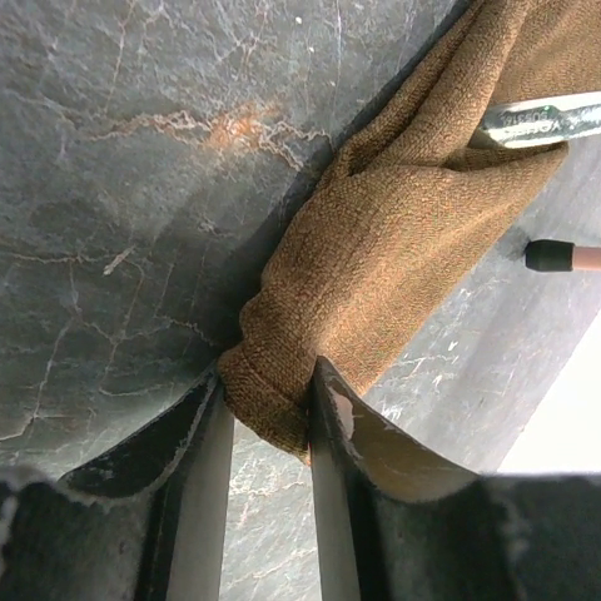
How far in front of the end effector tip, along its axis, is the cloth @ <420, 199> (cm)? 2.6 centimeters along the approach axis.
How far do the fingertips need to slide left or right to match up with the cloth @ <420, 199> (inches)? Should be 1.5 inches right.
